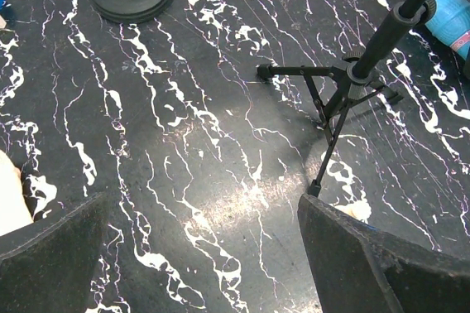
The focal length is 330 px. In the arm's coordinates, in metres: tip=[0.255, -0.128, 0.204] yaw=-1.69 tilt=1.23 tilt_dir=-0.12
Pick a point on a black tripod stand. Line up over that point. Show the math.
Black tripod stand: pixel (354, 74)
Spot straight below the gripper: (202, 245)
Offset right in the image ≈ 0.128 m
Offset up in the image ≈ 0.132 m
Image right, in the arm's axes = (cos(yaw), sin(yaw)) = (cos(-1.69), sin(-1.69)) = (-0.119, -0.993)
Image up, in the arm's axes = (-sin(yaw), cos(yaw)) = (0.993, -0.119)
Move = offset right · image right + offset up · image up = 0.128 · (-0.119, -0.993) + 0.132 · (0.993, -0.119) = (0.116, -0.143) m
Target = tip + move = (0.255, -0.128) + (0.116, -0.143) = (0.371, -0.271) m
Length of the move = √(0.116² + (-0.143)²) = 0.184 m
Lined up before the move (within 0.02 m)? 0.184 ≥ 0.02, so no
